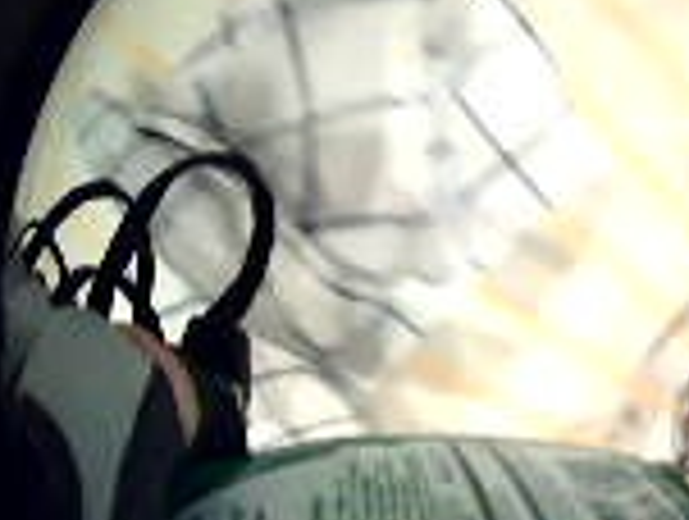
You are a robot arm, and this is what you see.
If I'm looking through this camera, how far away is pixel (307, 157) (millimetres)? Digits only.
214
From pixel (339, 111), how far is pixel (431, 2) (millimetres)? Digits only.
74
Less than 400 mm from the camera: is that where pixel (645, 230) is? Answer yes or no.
yes
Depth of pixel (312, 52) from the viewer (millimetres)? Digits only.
199
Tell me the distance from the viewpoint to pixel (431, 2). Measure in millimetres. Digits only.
178
